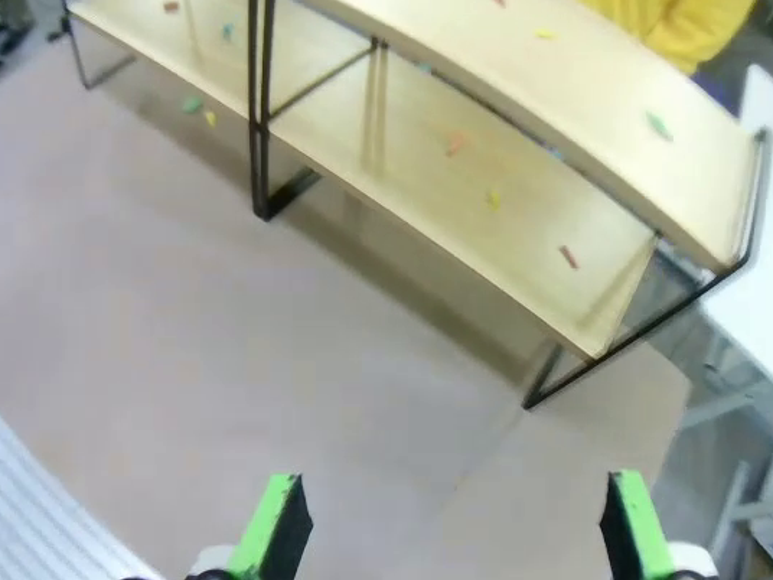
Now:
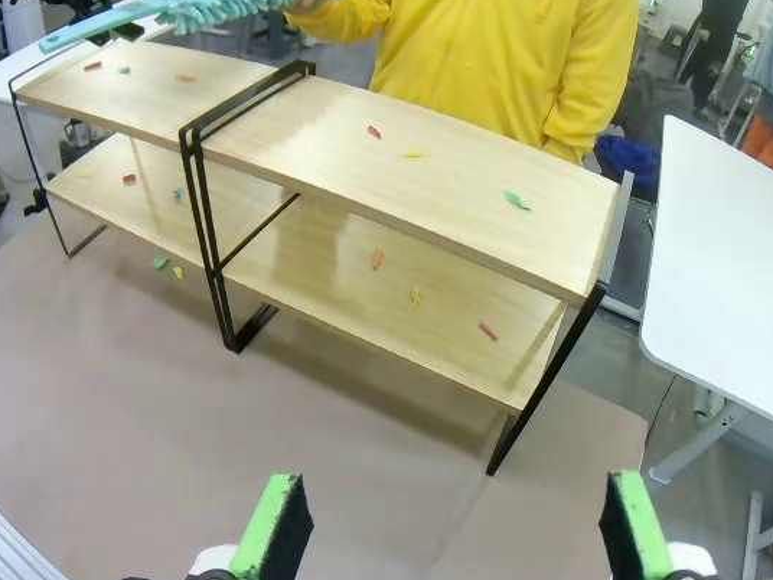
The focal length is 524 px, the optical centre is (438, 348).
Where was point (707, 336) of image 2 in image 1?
[761, 308]
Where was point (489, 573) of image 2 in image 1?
[510, 520]
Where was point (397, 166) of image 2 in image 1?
[523, 46]
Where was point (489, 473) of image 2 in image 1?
[525, 407]
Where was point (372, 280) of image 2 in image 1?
[444, 168]
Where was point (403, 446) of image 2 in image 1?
[439, 360]
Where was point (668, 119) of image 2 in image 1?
[755, 70]
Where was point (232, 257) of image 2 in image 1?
[283, 111]
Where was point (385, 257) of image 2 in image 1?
[465, 144]
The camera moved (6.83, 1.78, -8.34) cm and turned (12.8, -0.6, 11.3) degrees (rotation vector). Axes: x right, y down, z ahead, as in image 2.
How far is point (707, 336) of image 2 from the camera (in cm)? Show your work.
Same point in image 1: (761, 308)
Lens distortion: too large to triangulate
Depth: about 86.5 cm
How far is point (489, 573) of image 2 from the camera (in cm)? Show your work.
Same point in image 1: (510, 520)
Lens distortion: too large to triangulate
Depth: about 55.8 cm
